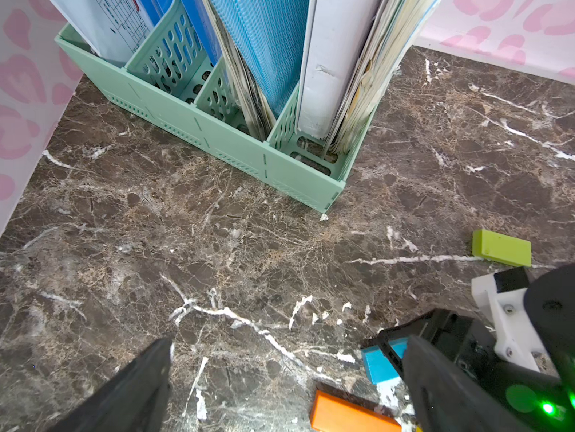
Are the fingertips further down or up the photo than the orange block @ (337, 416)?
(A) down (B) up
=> (B) up
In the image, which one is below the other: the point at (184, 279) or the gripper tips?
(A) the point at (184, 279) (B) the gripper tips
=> (B) the gripper tips
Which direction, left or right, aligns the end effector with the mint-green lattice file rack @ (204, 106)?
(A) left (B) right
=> (A) left
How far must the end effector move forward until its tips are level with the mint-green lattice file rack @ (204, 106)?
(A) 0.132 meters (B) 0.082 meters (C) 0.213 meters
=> (C) 0.213 meters
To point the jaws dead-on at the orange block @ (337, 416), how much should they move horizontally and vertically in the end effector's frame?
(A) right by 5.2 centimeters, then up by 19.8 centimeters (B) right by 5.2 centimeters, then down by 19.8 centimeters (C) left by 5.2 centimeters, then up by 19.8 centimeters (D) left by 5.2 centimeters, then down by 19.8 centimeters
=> (B) right by 5.2 centimeters, then down by 19.8 centimeters
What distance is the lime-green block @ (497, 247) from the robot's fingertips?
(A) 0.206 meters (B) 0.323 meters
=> (B) 0.323 meters
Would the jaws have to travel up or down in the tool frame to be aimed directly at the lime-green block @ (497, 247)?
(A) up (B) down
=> (B) down
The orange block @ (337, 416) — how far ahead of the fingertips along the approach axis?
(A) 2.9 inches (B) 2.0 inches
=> (A) 2.9 inches
